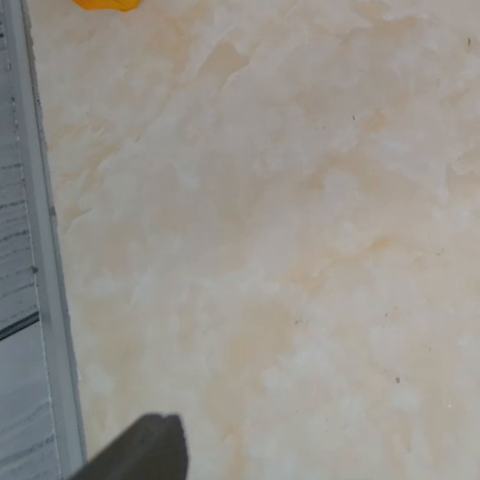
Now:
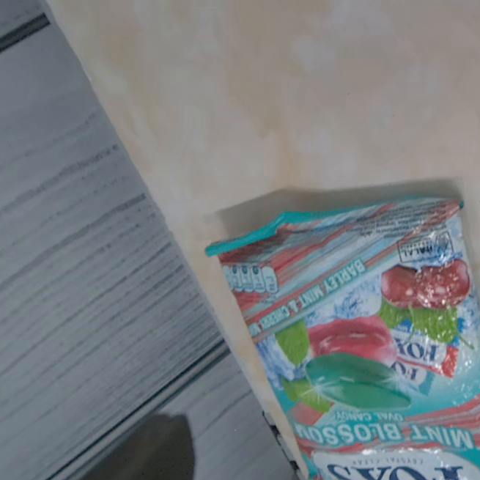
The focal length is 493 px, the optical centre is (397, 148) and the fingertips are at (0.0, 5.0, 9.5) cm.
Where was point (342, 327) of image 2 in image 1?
out of view
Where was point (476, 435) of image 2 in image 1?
out of view
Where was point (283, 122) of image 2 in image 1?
[242, 430]
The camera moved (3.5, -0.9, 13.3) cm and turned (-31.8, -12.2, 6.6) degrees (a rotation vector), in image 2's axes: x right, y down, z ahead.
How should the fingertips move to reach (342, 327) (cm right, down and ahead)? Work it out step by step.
Same point in image 1: out of view, so can't triangulate
Depth ~ 21.2 cm
Right of the camera ~ -2.4 cm
Down from the camera ~ 7.2 cm
From the fingertips = (right, down, depth) - fingertips = (-2.4, 7.2, 21.2) - (0.0, 5.0, 9.5) = (-2.4, 2.2, 11.7) cm
Would closing now pinch that exact spot? no
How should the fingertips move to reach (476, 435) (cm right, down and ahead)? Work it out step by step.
Same point in image 1: out of view, so can't triangulate
Depth ~ 20.8 cm
Right of the camera ~ 3.3 cm
Down from the camera ~ 11.3 cm
From the fingertips = (right, down, depth) - fingertips = (3.3, 11.3, 20.8) - (0.0, 5.0, 9.5) = (3.3, 6.3, 11.3) cm
Would closing now pinch that exact spot? no
